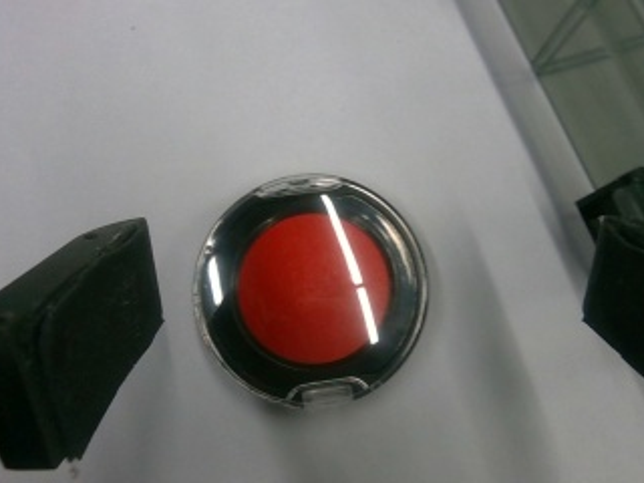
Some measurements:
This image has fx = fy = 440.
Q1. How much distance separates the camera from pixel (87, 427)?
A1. 6.7 centimeters.

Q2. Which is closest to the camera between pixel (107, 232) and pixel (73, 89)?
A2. Pixel (107, 232).

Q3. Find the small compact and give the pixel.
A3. (312, 290)

